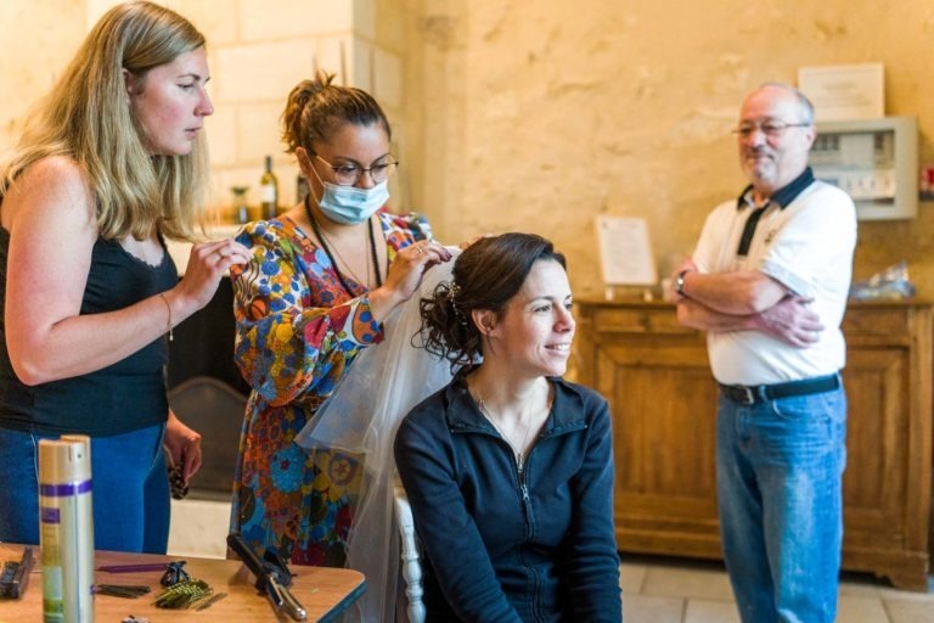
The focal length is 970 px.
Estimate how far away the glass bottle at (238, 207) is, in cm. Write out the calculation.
Opposite edges: (239, 186), (240, 224)
True size: about 16.2 cm
Size in pixels = sqrt((240 - 239)^2 + (224 - 186)^2) = 38 px
Distance from the camera = focal length * true size / size in pixels = 970 * 16.2 / 38 = 413.5 cm
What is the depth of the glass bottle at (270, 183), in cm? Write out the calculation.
Opposite edges: (268, 155), (268, 220)
True size: about 27.0 cm
Size in pixels = 220 - 155 = 65 px
Distance from the camera = focal length * true size / size in pixels = 970 * 27.0 / 65 = 402.9 cm
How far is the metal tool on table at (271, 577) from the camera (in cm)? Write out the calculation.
Opposite edges: (228, 535), (307, 617)
True size: about 15.7 cm
Size in pixels = sqrt((307 - 228)^2 + (617 - 535)^2) = 114 px
Distance from the camera = focal length * true size / size in pixels = 970 * 15.7 / 114 = 133.6 cm
